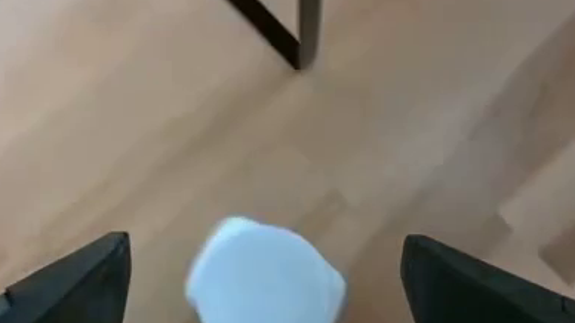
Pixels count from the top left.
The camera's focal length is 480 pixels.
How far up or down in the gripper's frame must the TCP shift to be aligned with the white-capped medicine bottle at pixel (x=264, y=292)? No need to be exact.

down by 3 cm

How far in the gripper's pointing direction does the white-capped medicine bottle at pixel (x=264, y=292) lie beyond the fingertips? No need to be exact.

3 cm

